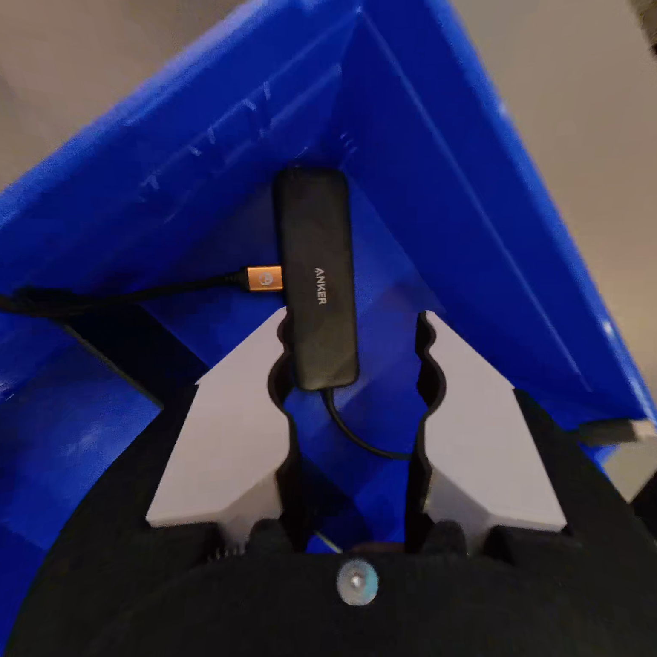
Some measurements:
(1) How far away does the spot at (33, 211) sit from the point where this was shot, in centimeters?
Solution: About 9.2 cm
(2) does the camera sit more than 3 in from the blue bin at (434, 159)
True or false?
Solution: True
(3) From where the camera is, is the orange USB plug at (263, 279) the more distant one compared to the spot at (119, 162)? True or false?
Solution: True
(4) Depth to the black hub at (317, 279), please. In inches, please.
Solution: About 7.4 in
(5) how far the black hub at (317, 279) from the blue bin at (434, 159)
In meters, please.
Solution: About 0.080 m
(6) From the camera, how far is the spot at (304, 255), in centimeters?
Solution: About 18.4 cm
